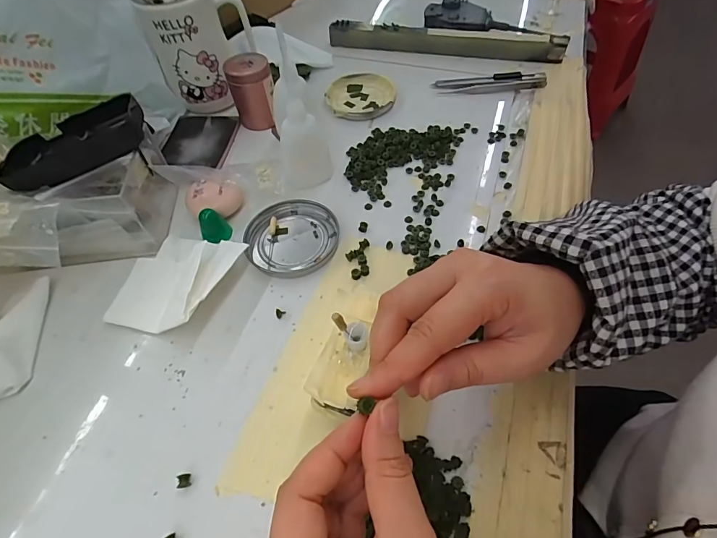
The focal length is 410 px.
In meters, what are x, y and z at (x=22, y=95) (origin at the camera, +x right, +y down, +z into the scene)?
(-0.317, -0.165, 0.400)

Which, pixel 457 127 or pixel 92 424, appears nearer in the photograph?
pixel 92 424

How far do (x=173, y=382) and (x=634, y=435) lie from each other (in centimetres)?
38.6

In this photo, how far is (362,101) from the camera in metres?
0.465

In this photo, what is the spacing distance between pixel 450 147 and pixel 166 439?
0.348 meters

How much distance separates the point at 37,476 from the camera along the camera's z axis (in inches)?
10.34

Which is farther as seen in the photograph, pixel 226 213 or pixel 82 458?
pixel 226 213

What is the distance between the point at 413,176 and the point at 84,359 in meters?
0.307

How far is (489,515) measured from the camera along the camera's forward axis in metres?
0.231

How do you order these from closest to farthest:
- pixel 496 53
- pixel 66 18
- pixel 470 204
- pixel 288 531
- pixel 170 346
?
pixel 288 531
pixel 170 346
pixel 470 204
pixel 66 18
pixel 496 53

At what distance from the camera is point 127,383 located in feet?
0.965

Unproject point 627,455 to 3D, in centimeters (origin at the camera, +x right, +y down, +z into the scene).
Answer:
(23.1, 15.9, 34.3)

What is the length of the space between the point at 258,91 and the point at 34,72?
209mm

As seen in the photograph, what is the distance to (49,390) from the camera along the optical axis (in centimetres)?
29.6

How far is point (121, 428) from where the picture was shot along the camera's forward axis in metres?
0.276

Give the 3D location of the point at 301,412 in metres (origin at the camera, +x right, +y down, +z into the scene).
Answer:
(-0.037, 0.094, 0.274)

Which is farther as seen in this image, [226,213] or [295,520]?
[226,213]

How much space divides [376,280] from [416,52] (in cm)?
35.4

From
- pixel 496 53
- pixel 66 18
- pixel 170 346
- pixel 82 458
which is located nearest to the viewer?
pixel 82 458

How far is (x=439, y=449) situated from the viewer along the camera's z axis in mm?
253

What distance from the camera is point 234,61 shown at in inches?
16.25

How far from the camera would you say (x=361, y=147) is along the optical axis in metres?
0.415

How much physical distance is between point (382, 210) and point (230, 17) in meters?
0.265
